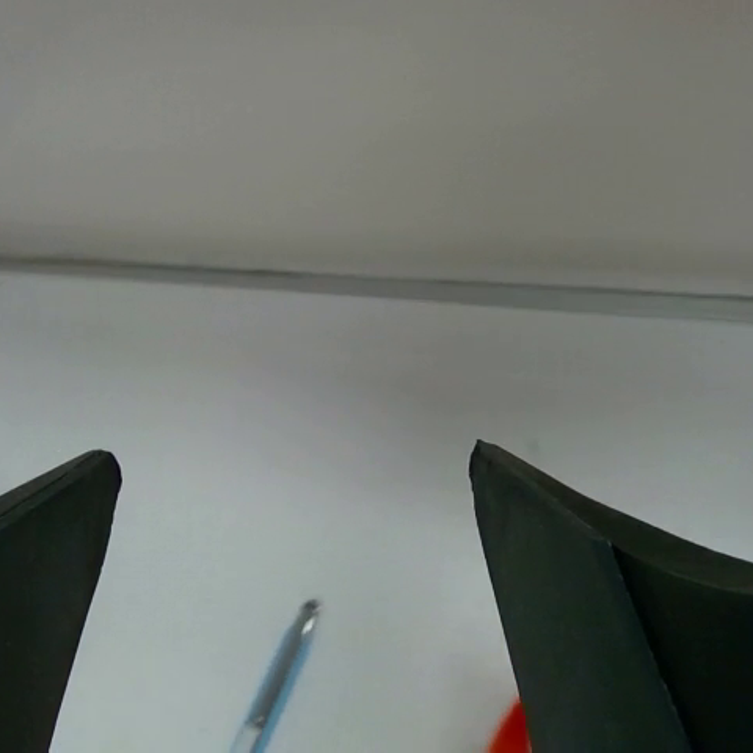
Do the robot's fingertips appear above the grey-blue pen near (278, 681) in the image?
Yep
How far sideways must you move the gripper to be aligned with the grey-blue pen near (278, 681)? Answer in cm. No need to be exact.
2 cm to the left
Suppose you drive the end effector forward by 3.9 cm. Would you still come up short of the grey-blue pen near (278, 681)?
Nope
